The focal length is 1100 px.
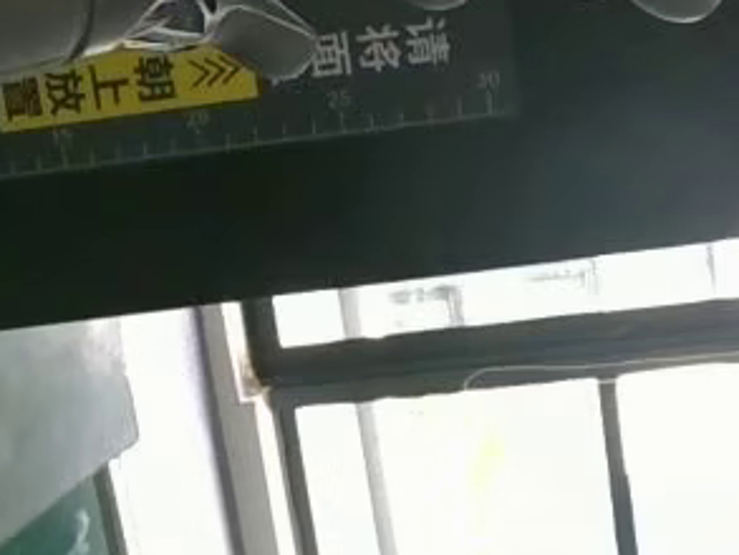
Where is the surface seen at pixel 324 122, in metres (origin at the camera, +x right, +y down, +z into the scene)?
(-0.014, -0.051, 0.363)

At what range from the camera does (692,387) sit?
243.6cm

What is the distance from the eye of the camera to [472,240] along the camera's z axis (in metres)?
0.36

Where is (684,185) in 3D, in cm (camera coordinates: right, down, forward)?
(10.2, -3.0, 34.7)

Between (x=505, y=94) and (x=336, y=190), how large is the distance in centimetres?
6.5

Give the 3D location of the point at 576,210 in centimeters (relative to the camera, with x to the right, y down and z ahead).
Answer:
(6.8, -2.2, 35.4)

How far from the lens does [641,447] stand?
249.6 centimetres

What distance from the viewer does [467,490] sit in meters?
2.65

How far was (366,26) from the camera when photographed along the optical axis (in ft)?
1.16

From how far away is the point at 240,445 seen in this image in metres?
2.51

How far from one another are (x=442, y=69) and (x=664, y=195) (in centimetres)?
8.3

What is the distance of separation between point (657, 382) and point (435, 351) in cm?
51.3

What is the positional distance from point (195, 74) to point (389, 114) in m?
0.07

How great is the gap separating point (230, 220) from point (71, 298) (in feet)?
0.21

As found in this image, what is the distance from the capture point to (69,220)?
387mm

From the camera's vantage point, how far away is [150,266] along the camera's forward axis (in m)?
0.39

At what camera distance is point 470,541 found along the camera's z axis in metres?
2.68
